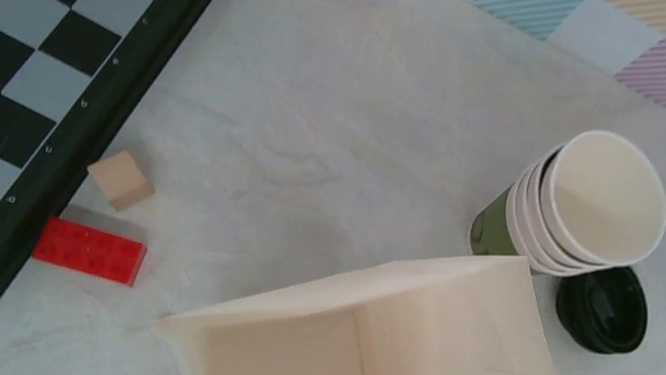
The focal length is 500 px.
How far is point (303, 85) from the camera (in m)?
0.439
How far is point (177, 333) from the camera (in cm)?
36.7
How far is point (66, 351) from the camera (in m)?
0.346
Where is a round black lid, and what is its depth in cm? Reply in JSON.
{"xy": [603, 309], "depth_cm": 45.5}
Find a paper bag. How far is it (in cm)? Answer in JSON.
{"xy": [380, 360], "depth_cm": 37.8}
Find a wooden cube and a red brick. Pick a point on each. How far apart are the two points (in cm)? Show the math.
Wooden cube: at (123, 179), depth ~ 35.2 cm
Red brick: at (89, 252), depth ~ 34.7 cm
Gap in the image plane ~ 5.6 cm
Depth gap = 35.2 - 34.7 = 0.5 cm
Distance = sqrt(gap in the image plane**2 + depth gap**2) = sqrt(5.6**2 + 0.5**2) = 5.6 cm
